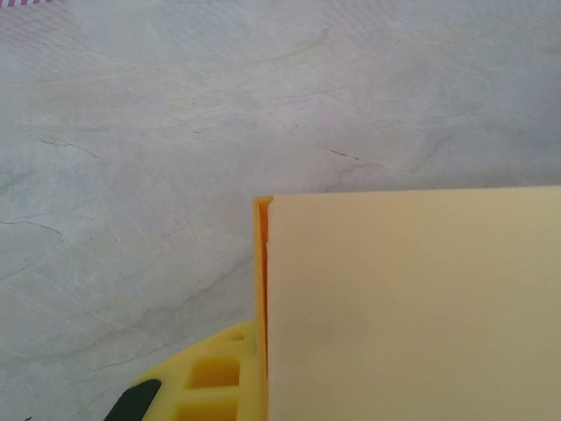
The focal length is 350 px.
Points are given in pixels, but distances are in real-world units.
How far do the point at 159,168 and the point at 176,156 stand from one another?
13 mm

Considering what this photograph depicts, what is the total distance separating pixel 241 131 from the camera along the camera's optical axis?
8.66 inches

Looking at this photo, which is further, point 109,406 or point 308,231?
point 109,406

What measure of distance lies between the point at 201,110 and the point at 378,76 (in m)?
0.126

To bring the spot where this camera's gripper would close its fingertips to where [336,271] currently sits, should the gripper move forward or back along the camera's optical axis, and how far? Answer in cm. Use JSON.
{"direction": "back", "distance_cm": 2.5}

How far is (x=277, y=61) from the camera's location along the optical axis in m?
0.259

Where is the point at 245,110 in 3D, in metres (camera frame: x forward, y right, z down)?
(0.231, -0.020, -0.068)

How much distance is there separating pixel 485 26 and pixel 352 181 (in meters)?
0.194

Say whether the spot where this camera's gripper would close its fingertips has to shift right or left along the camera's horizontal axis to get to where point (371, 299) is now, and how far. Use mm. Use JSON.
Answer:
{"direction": "right", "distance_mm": 17}

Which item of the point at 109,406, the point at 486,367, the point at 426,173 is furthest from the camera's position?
the point at 426,173

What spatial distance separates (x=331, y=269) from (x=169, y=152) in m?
0.171

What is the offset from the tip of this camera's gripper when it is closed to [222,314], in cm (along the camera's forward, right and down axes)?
(6.1, -2.5, 1.1)

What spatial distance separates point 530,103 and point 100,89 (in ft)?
0.974

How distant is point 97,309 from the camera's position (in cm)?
15.9

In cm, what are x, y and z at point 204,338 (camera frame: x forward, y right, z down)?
(14.8, -3.1, 5.5)

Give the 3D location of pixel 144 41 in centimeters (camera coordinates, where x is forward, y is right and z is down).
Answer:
(28.9, -11.1, -14.4)

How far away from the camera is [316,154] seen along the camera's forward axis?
0.204 metres

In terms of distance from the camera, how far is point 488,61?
0.800 ft

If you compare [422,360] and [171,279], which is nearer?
[422,360]

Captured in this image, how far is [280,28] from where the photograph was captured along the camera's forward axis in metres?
0.286

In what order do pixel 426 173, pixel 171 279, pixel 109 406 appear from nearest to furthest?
pixel 109 406
pixel 171 279
pixel 426 173

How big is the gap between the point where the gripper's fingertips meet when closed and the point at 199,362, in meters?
0.030

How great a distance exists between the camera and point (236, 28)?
0.953 ft

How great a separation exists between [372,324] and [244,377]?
26mm

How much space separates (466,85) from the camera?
0.231m

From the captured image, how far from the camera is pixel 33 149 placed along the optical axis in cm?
22.3

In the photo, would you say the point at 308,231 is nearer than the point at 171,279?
Yes
